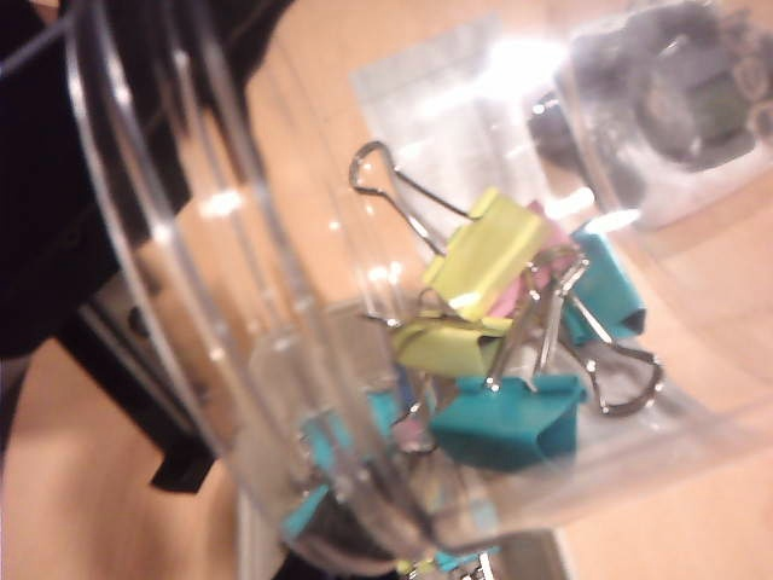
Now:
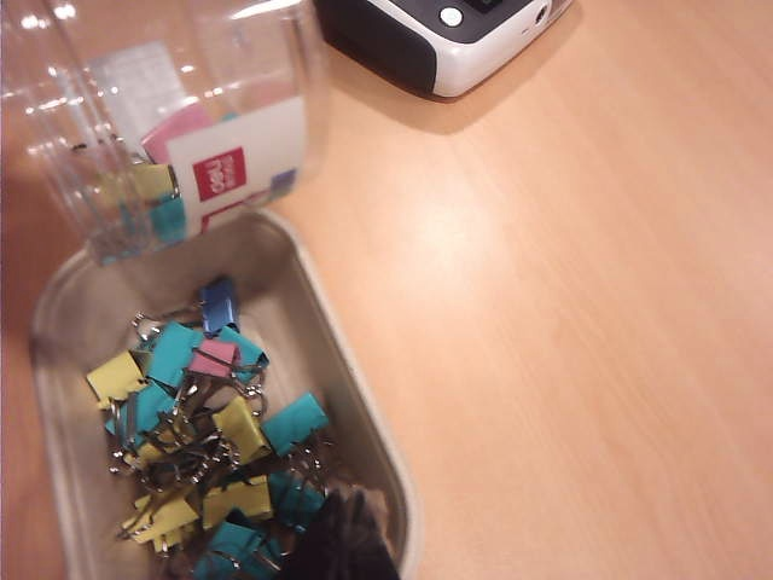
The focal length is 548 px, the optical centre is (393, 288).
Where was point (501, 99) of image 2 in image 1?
[708, 228]
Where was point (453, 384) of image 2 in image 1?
[628, 538]
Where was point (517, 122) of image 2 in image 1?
[725, 255]
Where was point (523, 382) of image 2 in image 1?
[712, 555]
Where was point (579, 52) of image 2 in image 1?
out of view
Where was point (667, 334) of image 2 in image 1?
out of view
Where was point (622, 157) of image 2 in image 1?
out of view
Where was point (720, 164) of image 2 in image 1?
out of view
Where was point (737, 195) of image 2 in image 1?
out of view
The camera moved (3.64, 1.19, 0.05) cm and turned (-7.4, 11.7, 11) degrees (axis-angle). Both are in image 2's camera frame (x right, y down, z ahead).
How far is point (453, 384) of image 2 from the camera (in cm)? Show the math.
Same point in image 1: (628, 538)
Lens distortion: small
Corrected for the turn = (628, 538) rotated by (7.4, -11.7, -11) degrees = (530, 410)
Parallax in x = 530 - 453 = 77 px
Pixels from centre = 530 - 393 = 137 px
Depth = (focal length * move right - pixels from centre * move ahead) / parallax = (548 * 3.64 - 137 * 0.05) / 77 = (1994.72 - 6.85) / 77 = 1987.87 / 77 = 25.8 cm
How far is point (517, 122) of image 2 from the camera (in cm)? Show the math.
Same point in image 1: (725, 255)
Lens distortion: small
Corrected for the turn = (725, 255) rotated by (7.4, -11.7, -11) degrees = (575, 141)
Parallax in x = 575 - 517 = 58 px
Pixels from centre = 575 - 393 = 182 px
Depth = (focal length * move right - pixels from centre * move ahead) / parallax = (548 * 3.64 - 182 * 0.05) / 58 = (1994.72 - 9.1) / 58 = 1985.62 / 58 = 34.2 cm
